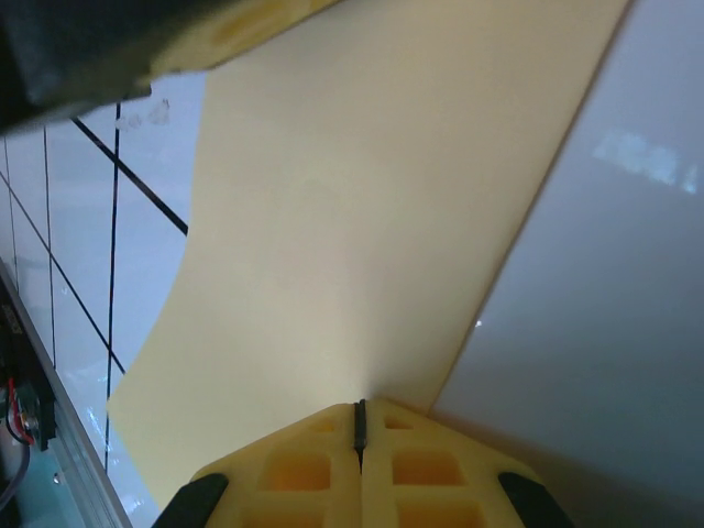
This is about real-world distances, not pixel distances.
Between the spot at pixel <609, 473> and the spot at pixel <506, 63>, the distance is 6.3 centimetres.
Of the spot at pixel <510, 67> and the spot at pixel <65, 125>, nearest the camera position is the spot at pixel <510, 67>.
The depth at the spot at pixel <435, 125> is 7.4 centimetres.
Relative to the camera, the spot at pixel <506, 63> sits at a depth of 6.4 centimetres.
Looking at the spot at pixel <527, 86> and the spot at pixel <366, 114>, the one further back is the spot at pixel <366, 114>.
